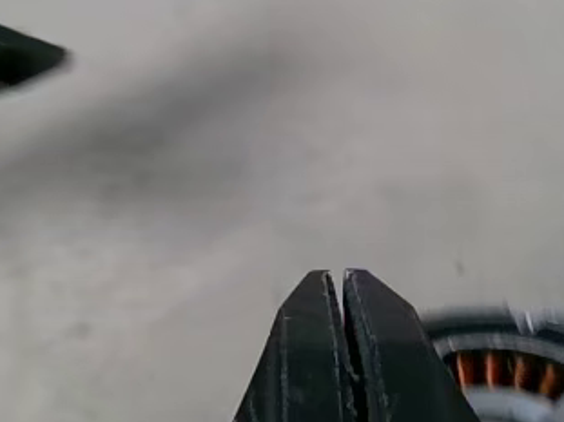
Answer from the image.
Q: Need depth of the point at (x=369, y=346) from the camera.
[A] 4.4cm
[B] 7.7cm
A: [B] 7.7cm
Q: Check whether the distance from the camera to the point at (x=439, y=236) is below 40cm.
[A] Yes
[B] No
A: [A] Yes
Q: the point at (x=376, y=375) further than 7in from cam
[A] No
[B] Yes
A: [A] No
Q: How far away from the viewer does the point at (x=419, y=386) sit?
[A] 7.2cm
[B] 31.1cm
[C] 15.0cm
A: [A] 7.2cm
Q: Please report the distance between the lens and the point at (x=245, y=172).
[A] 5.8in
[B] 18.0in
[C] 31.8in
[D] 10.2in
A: [D] 10.2in
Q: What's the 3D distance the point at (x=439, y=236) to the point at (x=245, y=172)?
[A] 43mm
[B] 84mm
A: [B] 84mm
